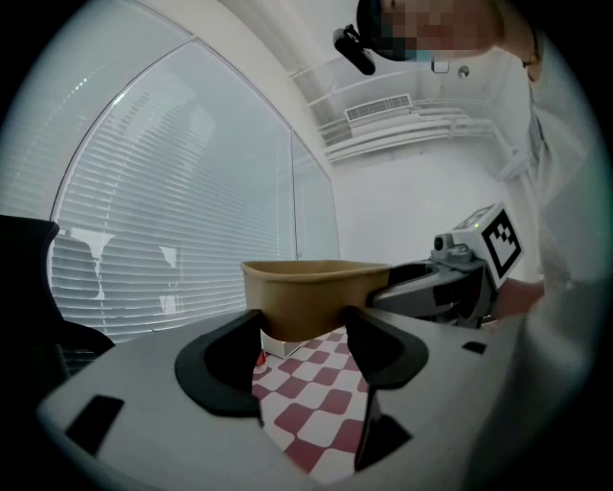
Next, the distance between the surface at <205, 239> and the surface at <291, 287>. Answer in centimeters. ~51.8 centimeters.
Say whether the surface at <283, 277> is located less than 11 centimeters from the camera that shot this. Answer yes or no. Yes.
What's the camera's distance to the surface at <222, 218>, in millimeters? ~535 millimeters.
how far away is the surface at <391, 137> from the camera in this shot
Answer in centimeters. ~158.1 centimeters.
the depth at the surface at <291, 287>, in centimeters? ~8.1 centimeters.
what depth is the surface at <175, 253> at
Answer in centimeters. ~36.4 centimeters.
